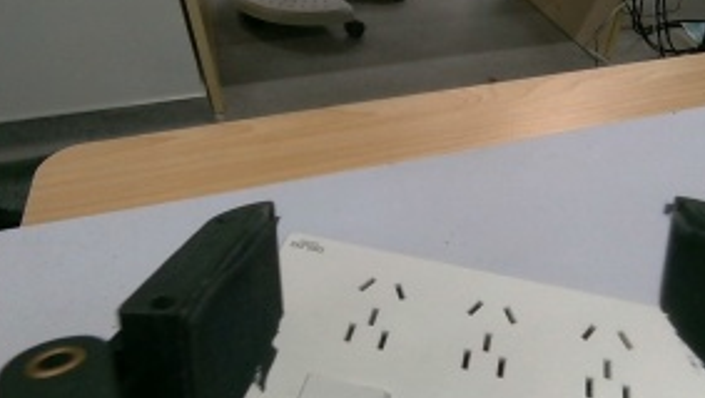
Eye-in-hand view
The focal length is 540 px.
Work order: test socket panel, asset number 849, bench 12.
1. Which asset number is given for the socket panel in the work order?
Asset number 849.
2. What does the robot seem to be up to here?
The gripper appears to be open over a white power strip, perhaps to grasp it or plug something in, though the photo doesn't make the exact task certain.
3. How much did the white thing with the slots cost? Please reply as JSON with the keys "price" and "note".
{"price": null, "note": "The photo can't show what it cost."}
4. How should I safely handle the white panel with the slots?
Unplug it from any supply first, hold it by its casing, and keep fingers and metal objects out of the slots.
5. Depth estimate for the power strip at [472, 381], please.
about 18.4 centimetres
